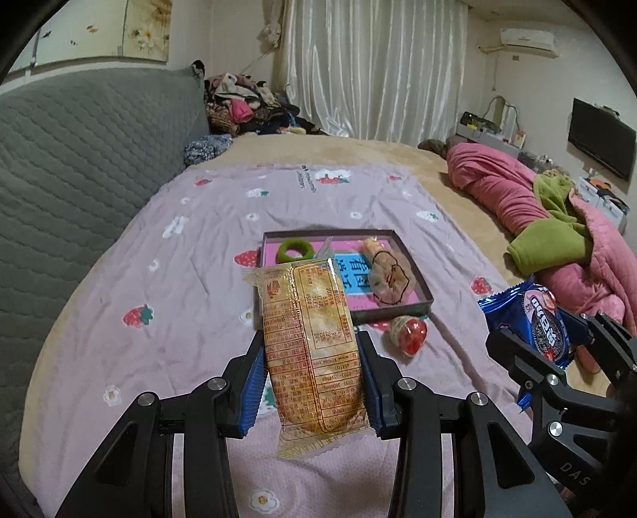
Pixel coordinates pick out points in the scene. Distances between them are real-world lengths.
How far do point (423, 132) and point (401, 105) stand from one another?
1.557 feet

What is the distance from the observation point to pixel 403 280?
0.429 m

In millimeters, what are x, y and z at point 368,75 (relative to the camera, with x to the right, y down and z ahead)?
(571, -2089, 1936)

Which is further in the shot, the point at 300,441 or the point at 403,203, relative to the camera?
the point at 403,203

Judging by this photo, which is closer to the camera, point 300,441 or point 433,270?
point 300,441

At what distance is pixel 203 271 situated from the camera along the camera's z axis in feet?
1.532

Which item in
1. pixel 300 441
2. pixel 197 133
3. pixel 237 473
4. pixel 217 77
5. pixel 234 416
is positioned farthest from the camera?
pixel 217 77

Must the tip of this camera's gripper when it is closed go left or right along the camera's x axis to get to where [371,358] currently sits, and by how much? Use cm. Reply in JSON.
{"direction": "right", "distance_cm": 2.4}

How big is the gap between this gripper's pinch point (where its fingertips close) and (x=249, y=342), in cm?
26.0

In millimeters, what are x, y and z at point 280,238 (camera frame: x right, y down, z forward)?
(-76, -78, 543)

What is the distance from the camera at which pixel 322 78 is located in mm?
1899

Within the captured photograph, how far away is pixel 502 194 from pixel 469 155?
0.232m

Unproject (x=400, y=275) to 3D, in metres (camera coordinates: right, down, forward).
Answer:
(0.158, 0.004, 0.435)

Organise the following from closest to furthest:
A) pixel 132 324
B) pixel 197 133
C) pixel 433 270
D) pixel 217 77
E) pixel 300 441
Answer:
pixel 300 441 < pixel 132 324 < pixel 433 270 < pixel 197 133 < pixel 217 77

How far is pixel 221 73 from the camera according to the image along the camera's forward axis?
69.74 inches

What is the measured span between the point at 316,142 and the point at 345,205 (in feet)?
2.938

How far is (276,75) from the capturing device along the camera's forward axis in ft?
6.354

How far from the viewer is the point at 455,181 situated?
0.906m

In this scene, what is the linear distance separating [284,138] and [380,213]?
107.2 centimetres

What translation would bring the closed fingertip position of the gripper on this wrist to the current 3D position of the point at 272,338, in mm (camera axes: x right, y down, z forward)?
(-18, -7, -29)

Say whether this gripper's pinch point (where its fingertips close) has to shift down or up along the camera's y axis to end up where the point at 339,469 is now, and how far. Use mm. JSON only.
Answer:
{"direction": "down", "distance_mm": 195}

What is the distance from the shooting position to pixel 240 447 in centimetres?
23.6

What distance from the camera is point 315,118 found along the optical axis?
215.9 centimetres

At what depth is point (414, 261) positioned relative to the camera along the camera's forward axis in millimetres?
482

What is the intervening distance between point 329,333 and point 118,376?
0.378 meters

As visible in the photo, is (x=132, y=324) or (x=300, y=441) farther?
(x=132, y=324)

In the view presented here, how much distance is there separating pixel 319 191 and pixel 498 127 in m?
3.259
